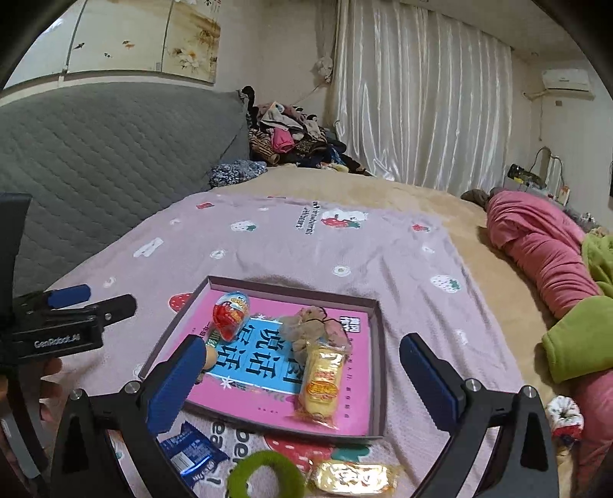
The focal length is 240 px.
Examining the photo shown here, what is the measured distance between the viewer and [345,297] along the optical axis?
0.38 meters

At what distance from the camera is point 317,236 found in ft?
1.93

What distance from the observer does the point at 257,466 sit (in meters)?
0.17

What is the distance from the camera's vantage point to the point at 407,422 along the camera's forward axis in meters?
0.22

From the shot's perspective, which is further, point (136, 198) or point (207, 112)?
point (207, 112)

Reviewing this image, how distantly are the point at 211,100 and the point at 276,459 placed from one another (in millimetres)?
1563

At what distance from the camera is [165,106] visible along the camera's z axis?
71.7 centimetres

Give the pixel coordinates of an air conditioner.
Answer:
(567, 80)

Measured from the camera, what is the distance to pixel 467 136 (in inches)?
72.09

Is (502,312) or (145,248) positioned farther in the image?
(145,248)

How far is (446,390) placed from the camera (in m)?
0.07

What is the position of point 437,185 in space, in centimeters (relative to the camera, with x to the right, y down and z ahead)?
(147.4, -91.3, 219.8)

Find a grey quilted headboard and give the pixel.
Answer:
(111, 153)

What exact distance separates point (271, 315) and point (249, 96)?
1909 mm

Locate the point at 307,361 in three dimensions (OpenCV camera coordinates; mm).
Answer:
(4, 111, 265)

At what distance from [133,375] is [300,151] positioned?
1.73m

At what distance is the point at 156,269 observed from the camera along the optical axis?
445 mm

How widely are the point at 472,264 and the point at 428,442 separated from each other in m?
0.53

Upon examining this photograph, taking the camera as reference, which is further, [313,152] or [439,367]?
[313,152]
